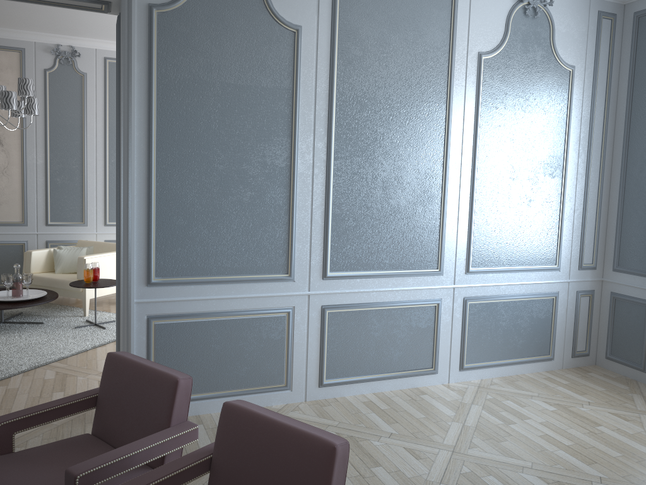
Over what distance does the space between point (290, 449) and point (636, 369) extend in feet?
10.9

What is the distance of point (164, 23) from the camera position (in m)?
2.86

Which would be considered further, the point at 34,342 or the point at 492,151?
the point at 34,342

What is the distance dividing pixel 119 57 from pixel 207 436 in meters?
1.99

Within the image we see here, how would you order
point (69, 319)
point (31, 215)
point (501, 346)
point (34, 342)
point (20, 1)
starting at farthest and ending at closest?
point (31, 215), point (69, 319), point (34, 342), point (501, 346), point (20, 1)

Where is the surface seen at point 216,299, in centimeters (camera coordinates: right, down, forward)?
(-59, 37, 309)

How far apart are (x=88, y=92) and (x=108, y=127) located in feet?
1.35

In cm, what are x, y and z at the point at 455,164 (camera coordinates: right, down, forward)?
(85, -44, 361)

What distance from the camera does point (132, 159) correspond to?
285 cm

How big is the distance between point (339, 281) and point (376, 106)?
108cm

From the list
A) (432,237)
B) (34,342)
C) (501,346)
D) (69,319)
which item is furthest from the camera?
(69,319)

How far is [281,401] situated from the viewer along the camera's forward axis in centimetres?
331

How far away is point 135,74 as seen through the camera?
111 inches

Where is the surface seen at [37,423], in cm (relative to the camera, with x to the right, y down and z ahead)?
(-103, 68, 201)

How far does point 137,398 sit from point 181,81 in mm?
1648

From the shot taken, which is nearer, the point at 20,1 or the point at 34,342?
the point at 20,1

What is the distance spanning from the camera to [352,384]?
348 cm

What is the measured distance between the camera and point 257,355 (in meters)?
3.22

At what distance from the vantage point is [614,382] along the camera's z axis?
12.8 feet

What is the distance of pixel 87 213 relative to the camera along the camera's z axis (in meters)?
6.17

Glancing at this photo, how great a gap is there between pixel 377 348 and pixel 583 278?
1737 mm

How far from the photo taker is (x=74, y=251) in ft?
18.5

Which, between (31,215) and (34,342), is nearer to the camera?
(34,342)
